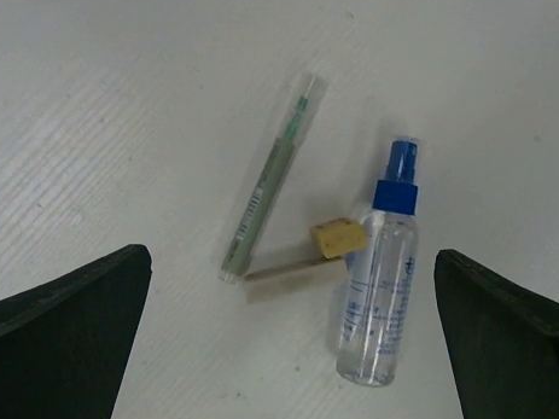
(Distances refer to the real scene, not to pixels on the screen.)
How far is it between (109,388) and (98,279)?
0.030 meters

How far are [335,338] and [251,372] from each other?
0.050 metres

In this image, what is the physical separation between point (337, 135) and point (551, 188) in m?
0.135

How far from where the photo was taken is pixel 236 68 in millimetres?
251

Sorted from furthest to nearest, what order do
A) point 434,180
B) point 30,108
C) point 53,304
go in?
point 434,180 > point 30,108 > point 53,304

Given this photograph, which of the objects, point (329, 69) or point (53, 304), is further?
point (329, 69)

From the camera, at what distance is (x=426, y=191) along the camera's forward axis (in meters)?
0.265

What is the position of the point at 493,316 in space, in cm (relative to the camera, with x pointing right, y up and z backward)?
(4.7, -2.4, -10.0)

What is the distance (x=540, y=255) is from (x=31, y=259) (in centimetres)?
28.6

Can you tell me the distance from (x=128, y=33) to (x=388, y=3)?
14.0 cm

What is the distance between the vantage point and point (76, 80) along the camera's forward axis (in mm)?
245

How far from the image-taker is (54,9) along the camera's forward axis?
0.242 metres

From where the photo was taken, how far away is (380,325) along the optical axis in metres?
0.240

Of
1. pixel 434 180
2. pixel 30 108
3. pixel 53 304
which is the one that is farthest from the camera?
pixel 434 180

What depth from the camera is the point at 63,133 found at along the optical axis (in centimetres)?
24.6

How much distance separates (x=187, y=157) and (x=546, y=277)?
0.222 metres

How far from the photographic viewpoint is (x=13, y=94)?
0.797 ft

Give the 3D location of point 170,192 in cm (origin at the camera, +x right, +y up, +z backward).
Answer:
(-5.7, 0.9, -25.3)

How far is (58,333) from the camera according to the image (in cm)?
10.0

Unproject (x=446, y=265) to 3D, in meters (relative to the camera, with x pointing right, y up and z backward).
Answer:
(0.049, -0.016, -0.136)

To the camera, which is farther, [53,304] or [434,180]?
[434,180]

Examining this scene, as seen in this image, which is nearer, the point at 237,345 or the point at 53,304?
the point at 53,304

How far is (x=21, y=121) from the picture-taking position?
244 mm
